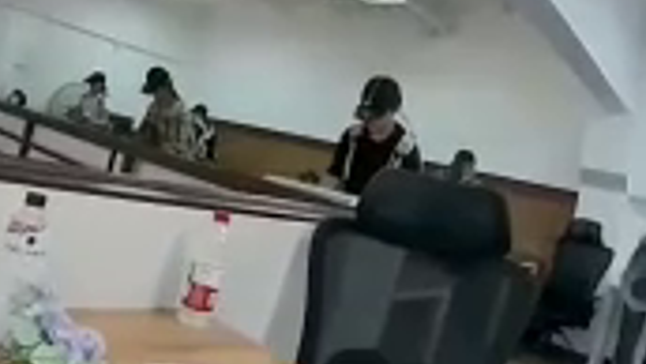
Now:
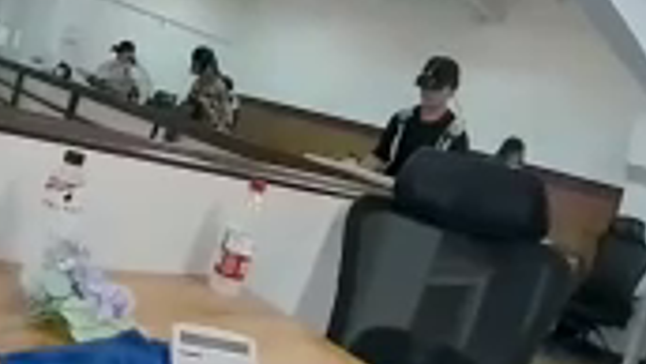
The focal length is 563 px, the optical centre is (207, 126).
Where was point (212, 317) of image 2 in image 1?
[183, 353]
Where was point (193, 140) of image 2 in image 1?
[152, 167]
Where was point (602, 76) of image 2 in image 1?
[552, 83]
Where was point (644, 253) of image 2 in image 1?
[602, 253]
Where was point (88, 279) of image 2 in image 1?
[56, 325]
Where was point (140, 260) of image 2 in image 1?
[107, 298]
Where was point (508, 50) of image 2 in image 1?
[460, 62]
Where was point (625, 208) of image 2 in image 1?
[581, 210]
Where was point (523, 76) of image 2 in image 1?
[475, 87]
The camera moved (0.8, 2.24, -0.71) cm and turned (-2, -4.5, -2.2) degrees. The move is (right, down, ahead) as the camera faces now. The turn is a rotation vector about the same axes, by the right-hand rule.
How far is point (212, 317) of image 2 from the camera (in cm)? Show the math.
Same point in image 1: (183, 353)
Lens distortion: too large to triangulate
Estimated depth ~ 91.5 cm
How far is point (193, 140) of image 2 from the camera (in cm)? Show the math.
Same point in image 1: (152, 167)
Lens distortion: small
With the camera's turn undone = (152, 167) rotated by (2, 4.5, 2.2) degrees = (195, 146)
Shift in y = 146 - 140 = 6 px, too small to triangulate
Estimated depth ~ 284.3 cm
